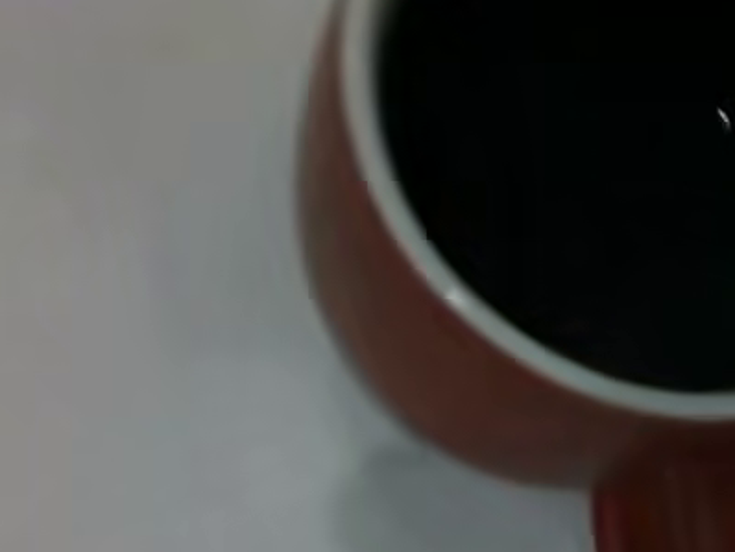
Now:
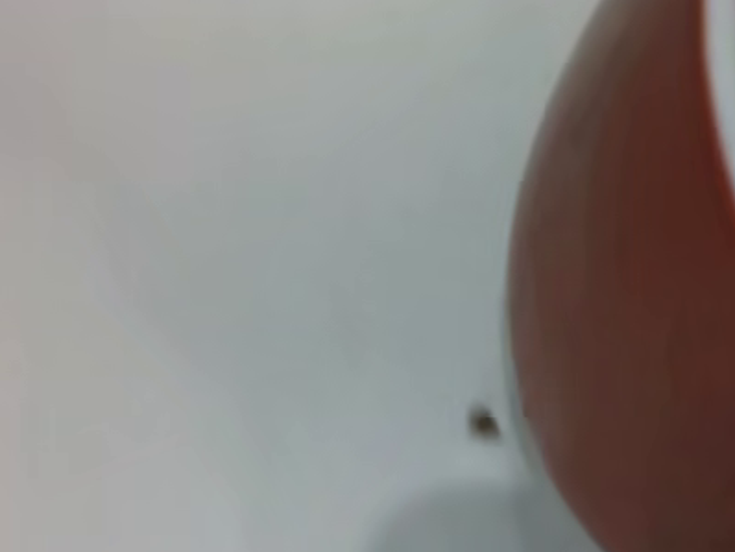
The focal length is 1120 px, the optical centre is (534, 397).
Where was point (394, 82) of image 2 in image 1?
out of view
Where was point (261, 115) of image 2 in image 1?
out of view
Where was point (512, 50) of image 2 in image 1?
out of view
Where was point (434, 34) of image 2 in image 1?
out of view
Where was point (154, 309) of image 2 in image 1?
out of view
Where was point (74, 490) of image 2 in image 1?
out of view
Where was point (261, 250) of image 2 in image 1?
out of view
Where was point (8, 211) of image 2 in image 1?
out of view
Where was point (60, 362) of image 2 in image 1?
out of view
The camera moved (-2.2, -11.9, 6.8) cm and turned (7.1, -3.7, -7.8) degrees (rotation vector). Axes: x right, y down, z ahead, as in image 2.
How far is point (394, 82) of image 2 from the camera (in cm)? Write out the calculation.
Match in image 1: out of view, so can't triangulate
Depth by eye: about 17.6 cm
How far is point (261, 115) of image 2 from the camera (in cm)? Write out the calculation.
Match in image 1: out of view, so can't triangulate
Depth by eye: about 17.1 cm
